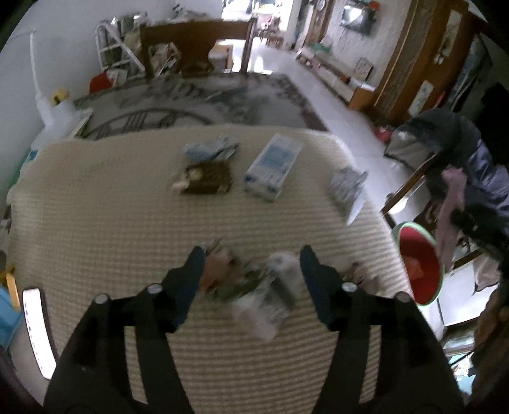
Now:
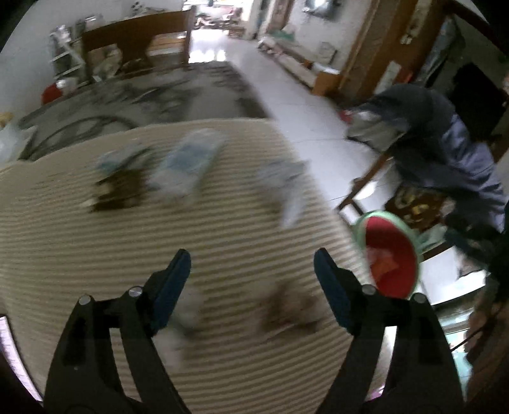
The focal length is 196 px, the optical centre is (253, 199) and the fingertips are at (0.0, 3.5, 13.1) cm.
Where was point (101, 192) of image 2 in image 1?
[191, 177]
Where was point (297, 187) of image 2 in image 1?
[361, 192]
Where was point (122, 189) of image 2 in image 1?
[214, 176]
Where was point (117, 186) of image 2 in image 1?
[209, 174]
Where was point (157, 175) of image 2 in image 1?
[253, 169]
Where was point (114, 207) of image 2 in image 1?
[205, 192]
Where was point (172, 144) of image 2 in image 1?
[256, 144]
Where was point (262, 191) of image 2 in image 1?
[334, 192]
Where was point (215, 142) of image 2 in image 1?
[296, 147]
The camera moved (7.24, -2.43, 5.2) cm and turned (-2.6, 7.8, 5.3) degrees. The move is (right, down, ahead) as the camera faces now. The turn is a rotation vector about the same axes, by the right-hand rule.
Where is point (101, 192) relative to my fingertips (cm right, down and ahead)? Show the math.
Same point in image 1: (191, 177)
Lens distortion: too large to triangulate
Depth by eye ~ 19.4 cm
Right of the camera ~ -19.3 cm
Down from the camera ~ -0.9 cm
Offset = (right, down, depth) - fingertips = (-19.3, -0.9, 19.4) - (0.0, 3.5, 13.1) = (-19.3, -4.4, 6.3) cm
Between the fingers? no
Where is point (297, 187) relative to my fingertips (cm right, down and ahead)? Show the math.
Same point in image 1: (361, 192)
Lens distortion: too large to triangulate
Depth by eye ~ 23.9 cm
Right of the camera = (x - centre x) * depth / focal length = (297 - 253) * 23.9 / 196 = 5.4 cm
Down from the camera = (y - centre y) * depth / focal length = (187 - 199) * 23.9 / 196 = -1.5 cm
Offset = (right, down, depth) - fingertips = (5.4, -1.5, 23.9) - (0.0, 3.5, 13.1) = (5.4, -5.0, 10.8) cm
Between the fingers? no
